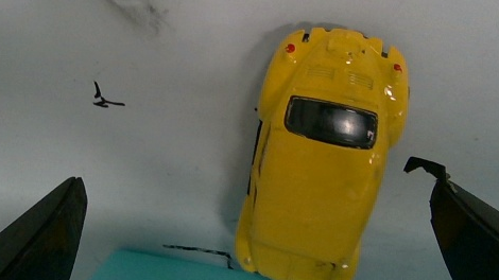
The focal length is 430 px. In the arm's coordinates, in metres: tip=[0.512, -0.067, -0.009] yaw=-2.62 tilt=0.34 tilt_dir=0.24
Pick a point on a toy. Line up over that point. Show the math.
Toy: at (334, 94)
Where the gripper would land: (273, 120)
Offset right in the picture ≈ 0.016 m
Offset up in the picture ≈ 0.010 m
Picture right, in the arm's axes = (cos(yaw), sin(yaw)) = (cos(-2.62), sin(-2.62)) = (-0.867, -0.498)
Picture up, in the arm's axes = (-sin(yaw), cos(yaw)) = (0.498, -0.867)
Move = offset right * picture right + offset up * picture up = 0.016 * (-0.867, -0.498) + 0.010 * (0.498, -0.867) = (-0.009, -0.017) m
Target = tip + move = (0.512, -0.067) + (-0.009, -0.017) = (0.503, -0.084) m
Length of the move = sqrt((-0.009)^2 + (-0.017)^2) = 0.019 m
Already lined up (within 0.02 m)? 0.019 < 0.02, so yes
